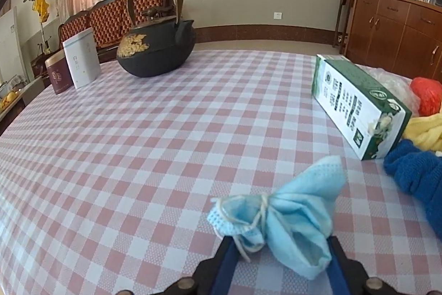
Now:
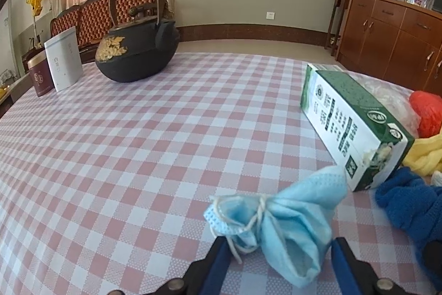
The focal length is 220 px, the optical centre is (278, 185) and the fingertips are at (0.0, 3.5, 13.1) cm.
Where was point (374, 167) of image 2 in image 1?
[378, 135]
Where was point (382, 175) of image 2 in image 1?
[386, 144]
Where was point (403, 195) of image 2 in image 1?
[410, 158]
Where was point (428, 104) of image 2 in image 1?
[427, 88]
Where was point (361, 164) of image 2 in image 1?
[366, 134]
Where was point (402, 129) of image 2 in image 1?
[400, 104]
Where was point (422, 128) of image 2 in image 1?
[423, 110]
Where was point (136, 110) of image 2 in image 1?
[154, 106]
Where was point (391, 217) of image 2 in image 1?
[399, 179]
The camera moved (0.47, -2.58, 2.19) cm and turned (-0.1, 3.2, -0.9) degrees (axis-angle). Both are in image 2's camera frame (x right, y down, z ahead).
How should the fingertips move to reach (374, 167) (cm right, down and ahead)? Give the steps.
In image 1: (378, 135)
Lens distortion: too large to triangulate
Estimated depth ≈ 14.3 cm
Right of the camera ≈ 6.7 cm
Down from the camera ≈ -1.3 cm
From the fingertips = (right, down, depth) - fingertips = (6.7, -1.3, 14.3) - (0.0, 3.5, 13.1) = (6.7, -4.8, 1.2) cm
Between the fingers? no
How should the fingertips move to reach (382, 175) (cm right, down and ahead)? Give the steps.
In image 1: (386, 144)
Lens distortion: too large to triangulate
Estimated depth ≈ 15.3 cm
Right of the camera ≈ 7.9 cm
Down from the camera ≈ -0.7 cm
From the fingertips = (right, down, depth) - fingertips = (7.9, -0.7, 15.3) - (0.0, 3.5, 13.1) = (7.9, -4.2, 2.2) cm
Between the fingers? no
